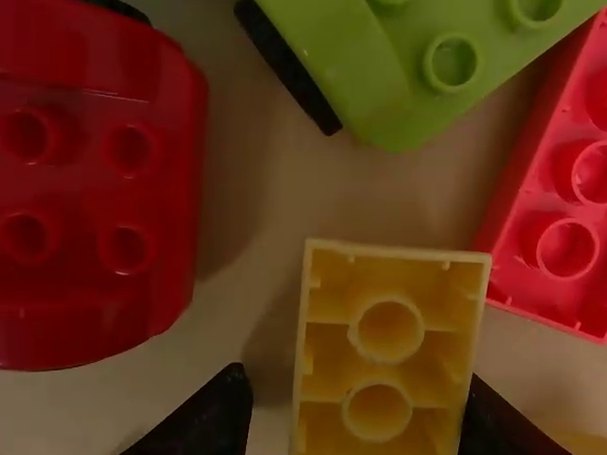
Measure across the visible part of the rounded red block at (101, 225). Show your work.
Real size: about 5.6 cm
Endpoints: (101, 7), (101, 359)
Size in the image = 359 - 7 = 352 px
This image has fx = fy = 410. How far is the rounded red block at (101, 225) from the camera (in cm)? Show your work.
Distance from the camera = focal length * real size / size in the image = 410 * 5.6 / 352 = 6.5 cm
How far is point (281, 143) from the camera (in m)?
0.089
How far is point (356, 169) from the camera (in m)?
0.091
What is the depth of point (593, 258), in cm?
8.4
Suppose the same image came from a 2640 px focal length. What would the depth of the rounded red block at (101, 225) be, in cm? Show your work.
Distance from the camera = focal length * real size / size in the image = 2640 * 5.6 / 352 = 42.0 cm
